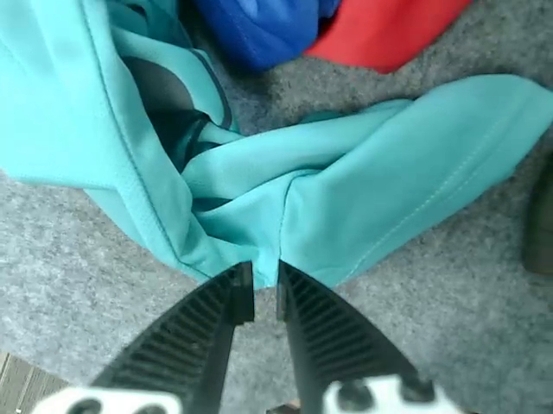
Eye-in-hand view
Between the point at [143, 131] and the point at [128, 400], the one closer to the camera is the point at [128, 400].
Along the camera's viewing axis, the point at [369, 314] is 19 cm out.
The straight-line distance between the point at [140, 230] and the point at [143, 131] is 3 cm.
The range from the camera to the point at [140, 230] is 13 cm.
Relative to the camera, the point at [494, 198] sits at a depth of 18 cm.
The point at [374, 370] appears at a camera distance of 8 cm.
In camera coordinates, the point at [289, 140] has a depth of 15 cm.
